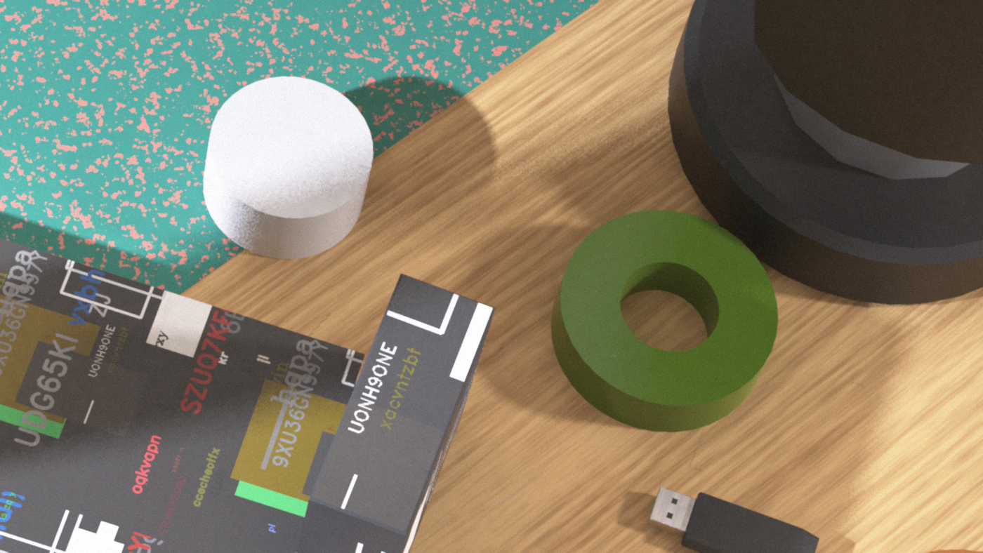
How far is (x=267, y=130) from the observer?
1.097 metres

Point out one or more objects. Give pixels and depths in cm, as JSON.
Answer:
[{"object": "cap", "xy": [287, 167], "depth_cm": 109.1}, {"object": "plug", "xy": [725, 526], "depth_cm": 107.5}]

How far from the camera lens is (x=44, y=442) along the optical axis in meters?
1.040

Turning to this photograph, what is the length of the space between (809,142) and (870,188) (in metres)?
0.025

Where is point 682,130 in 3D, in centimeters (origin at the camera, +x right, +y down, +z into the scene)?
(6.2, -4.8, 113.2)

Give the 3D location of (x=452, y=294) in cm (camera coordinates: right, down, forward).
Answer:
(-1.1, 0.5, 101.9)

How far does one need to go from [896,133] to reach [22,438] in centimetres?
28.1

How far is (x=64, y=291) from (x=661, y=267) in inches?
7.48

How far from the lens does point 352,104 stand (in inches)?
43.53

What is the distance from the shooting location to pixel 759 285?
1.105 metres

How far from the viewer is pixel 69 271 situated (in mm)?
1068

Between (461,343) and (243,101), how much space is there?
0.444ft

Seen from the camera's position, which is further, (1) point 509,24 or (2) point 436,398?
(1) point 509,24

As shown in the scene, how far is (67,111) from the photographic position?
1121 mm

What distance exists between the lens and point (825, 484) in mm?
1096

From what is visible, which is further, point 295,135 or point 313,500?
point 295,135

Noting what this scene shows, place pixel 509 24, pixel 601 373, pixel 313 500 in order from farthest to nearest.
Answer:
pixel 509 24
pixel 601 373
pixel 313 500

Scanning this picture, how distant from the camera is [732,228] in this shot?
44.33 inches
